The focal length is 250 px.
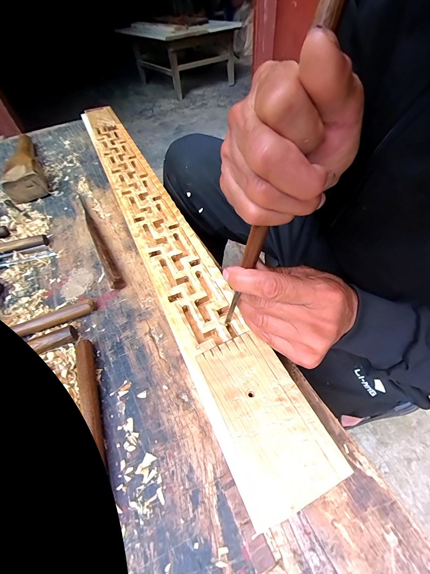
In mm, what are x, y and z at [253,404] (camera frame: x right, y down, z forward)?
(33, 103, 216)

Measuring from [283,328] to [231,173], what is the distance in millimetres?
133

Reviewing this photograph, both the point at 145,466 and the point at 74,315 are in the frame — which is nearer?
the point at 145,466

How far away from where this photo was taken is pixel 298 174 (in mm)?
136

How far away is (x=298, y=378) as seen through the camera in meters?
0.257

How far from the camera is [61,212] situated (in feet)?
1.480

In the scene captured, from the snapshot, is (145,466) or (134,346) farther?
(134,346)

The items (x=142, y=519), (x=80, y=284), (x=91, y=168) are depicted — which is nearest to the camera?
(x=142, y=519)

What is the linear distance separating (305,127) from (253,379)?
0.642ft

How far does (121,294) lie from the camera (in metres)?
0.330

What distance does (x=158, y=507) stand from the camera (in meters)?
0.201

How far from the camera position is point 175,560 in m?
0.183

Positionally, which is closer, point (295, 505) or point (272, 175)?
point (272, 175)

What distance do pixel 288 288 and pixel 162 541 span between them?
0.217m

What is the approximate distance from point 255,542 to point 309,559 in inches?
1.56

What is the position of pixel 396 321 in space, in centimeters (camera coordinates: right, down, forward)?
(17.5, 3.3, 23.9)

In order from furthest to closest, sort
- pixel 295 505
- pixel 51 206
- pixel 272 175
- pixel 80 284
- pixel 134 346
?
pixel 51 206 → pixel 80 284 → pixel 134 346 → pixel 295 505 → pixel 272 175

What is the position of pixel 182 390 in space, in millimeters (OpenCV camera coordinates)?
(-33, 106, 254)

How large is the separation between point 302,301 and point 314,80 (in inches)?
5.49

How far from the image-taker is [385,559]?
17.8cm

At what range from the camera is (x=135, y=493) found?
0.208 metres

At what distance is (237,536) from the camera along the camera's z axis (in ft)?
0.619

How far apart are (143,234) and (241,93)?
2.621 m
